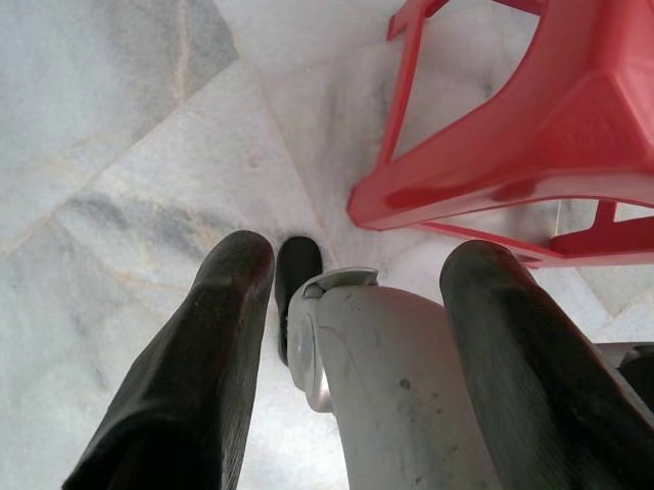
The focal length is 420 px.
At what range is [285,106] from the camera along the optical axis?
618mm

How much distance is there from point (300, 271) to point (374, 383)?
0.472 m

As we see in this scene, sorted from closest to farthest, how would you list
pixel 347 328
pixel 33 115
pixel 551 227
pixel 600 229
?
pixel 347 328
pixel 600 229
pixel 33 115
pixel 551 227

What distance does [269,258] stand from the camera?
100 mm

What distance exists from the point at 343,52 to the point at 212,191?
288 millimetres

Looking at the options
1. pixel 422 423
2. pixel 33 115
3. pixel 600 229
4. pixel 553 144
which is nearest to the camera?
pixel 422 423

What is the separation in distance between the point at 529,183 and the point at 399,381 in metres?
0.185

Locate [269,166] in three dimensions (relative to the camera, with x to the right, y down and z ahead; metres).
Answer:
(-0.091, -0.118, 0.621)

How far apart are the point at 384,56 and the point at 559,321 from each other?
63.8 centimetres

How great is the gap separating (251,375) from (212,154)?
22.72 inches

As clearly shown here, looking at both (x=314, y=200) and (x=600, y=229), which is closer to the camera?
(x=600, y=229)

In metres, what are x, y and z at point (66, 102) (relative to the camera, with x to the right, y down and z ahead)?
(-0.375, -0.205, 0.588)

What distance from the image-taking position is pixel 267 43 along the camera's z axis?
0.609 meters

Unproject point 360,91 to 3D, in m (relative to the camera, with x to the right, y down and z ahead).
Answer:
(0.046, -0.235, 0.628)

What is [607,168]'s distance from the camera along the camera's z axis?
217 millimetres

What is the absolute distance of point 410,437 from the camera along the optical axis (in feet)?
0.373

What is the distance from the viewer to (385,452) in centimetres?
11.9

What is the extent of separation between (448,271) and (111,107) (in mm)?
633

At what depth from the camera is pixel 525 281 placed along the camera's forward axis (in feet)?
0.265

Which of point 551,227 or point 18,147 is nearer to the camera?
point 18,147

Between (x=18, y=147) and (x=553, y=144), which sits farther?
(x=18, y=147)

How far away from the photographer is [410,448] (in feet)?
0.366

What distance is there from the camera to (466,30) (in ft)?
2.091
